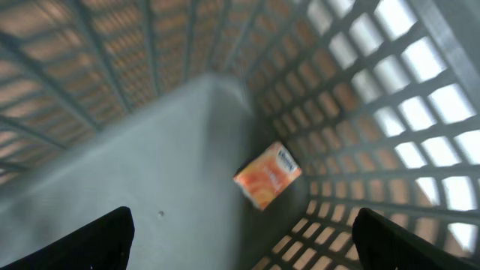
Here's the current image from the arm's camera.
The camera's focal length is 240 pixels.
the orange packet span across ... 51 mm.
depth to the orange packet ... 298 mm.
